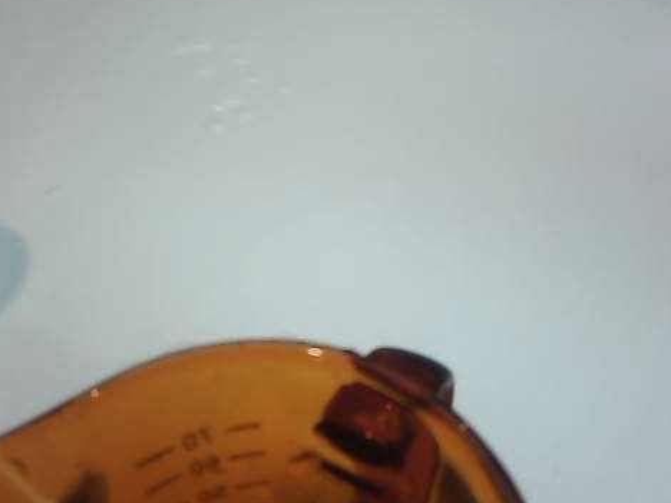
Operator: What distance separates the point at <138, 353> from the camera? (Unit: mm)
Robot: 165mm
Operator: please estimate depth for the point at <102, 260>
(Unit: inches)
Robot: 7.4in
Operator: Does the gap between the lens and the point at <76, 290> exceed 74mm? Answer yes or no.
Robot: Yes
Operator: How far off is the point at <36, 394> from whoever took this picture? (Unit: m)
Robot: 0.160m
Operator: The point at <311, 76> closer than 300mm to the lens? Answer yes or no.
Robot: Yes
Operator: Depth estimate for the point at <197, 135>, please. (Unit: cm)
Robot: 22.2cm
